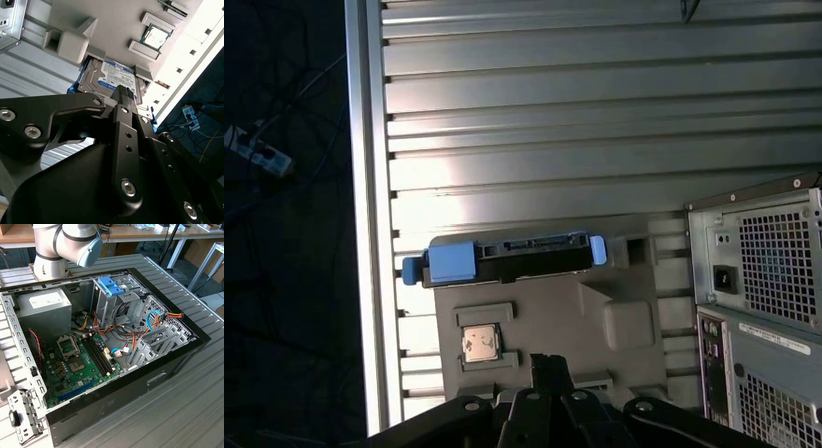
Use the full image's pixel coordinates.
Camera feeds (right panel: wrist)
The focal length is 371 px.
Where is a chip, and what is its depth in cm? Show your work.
Location: (478, 343)
Edges: (462, 344), (499, 342)
Size in pixels = sqrt((499 - 462)**2 + (344 - 342)**2) = 37 px
Actual size ~ 3.5 cm
Distance = focal length * actual size / size in pixels = 371 * 3.5 / 37 = 35.1 cm
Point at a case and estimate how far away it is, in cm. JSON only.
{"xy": [757, 262], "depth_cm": 28.8}
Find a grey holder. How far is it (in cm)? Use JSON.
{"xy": [551, 300], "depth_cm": 36.4}
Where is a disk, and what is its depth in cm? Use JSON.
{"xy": [523, 259], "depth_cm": 21.7}
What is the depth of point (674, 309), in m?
0.37
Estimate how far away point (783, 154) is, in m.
0.38
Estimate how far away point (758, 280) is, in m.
0.29
